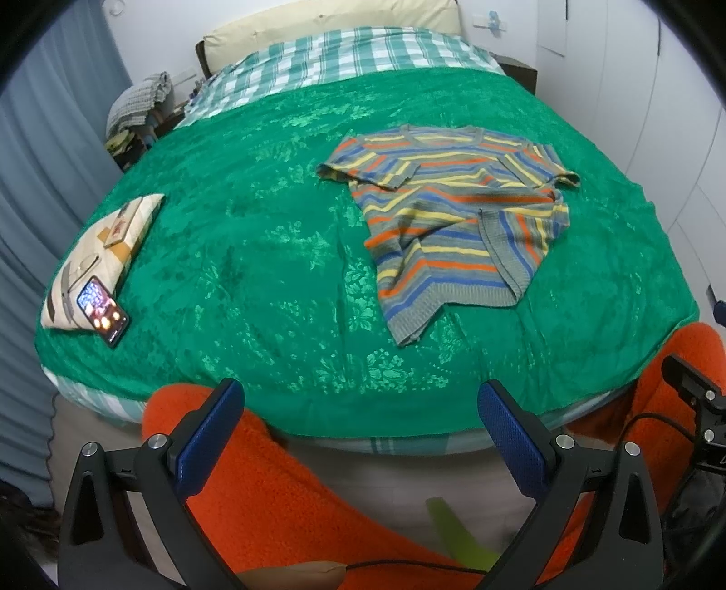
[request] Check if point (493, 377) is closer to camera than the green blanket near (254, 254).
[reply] Yep
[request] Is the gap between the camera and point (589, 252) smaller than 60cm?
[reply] Yep
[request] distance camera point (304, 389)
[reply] 30.0cm
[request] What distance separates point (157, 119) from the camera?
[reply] 139.8cm
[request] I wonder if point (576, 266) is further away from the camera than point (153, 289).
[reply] Nope
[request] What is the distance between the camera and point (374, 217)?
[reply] 39.0cm
